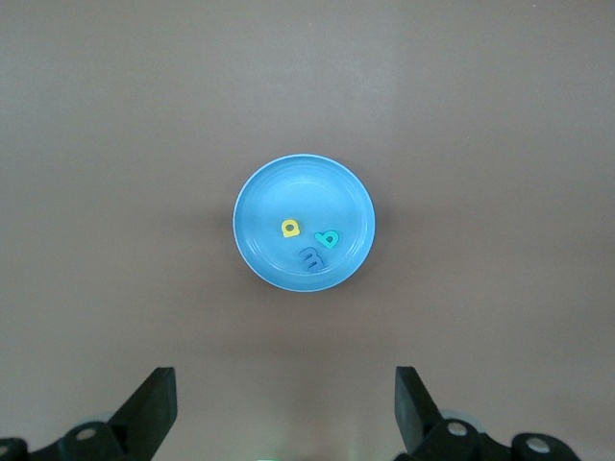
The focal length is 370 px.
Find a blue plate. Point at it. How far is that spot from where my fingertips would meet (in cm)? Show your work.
Where the fingertips would meet: at (287, 375), depth ≈ 16.4 cm
Blue plate: at (304, 220), depth ≈ 53.7 cm
Ahead = object depth - fingertip depth = 53.7 - 16.4 = 37.3 cm
Right of the fingertips ≈ 0.1 cm
Down from the fingertips ≈ -8.3 cm
Straight-line distance = √(ahead² + right² + down²) = √(37.3² + 0.1² + (-8.3)²) = 38.2 cm
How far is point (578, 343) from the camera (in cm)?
58.9
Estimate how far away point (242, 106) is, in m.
0.502
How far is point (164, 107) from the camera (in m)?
0.503
